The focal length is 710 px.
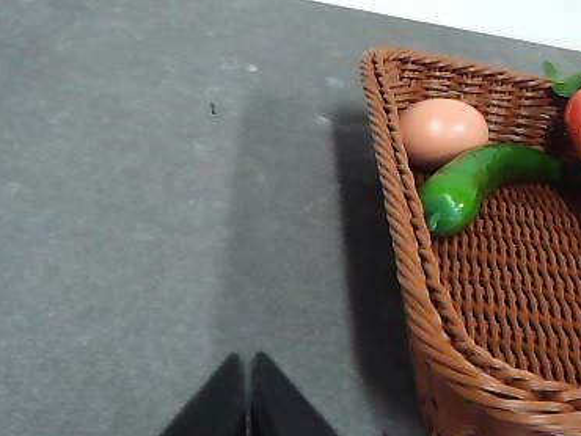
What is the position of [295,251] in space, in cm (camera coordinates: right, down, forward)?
(0.3, 1.7, 36.1)

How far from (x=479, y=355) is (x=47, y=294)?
175mm

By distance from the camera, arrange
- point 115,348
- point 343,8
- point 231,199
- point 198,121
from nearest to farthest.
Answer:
1. point 115,348
2. point 231,199
3. point 198,121
4. point 343,8

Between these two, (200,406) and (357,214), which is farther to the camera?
(357,214)

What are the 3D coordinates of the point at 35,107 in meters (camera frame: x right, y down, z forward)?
(-0.152, -0.066, 0.417)

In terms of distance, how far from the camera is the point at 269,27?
0.624 metres

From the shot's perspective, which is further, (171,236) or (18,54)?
(18,54)

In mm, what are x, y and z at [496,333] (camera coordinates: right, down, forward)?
(92, 51, 326)

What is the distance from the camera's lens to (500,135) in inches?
18.67

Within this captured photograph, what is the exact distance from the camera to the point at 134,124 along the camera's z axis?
0.429 metres

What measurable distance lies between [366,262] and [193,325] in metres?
0.106

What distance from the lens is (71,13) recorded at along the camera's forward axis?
55.0 centimetres

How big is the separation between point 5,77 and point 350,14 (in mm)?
375

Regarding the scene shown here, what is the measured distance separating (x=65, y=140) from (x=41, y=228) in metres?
0.083

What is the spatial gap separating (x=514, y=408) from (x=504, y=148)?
0.779ft

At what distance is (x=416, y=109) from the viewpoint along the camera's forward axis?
433mm

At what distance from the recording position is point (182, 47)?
54.3 centimetres

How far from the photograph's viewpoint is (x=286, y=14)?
662mm

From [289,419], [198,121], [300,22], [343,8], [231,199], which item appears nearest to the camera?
[289,419]

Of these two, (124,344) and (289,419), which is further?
(124,344)

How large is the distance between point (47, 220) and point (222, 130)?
0.477 ft

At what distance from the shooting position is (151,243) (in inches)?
13.31

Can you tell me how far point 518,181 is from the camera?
44.3cm
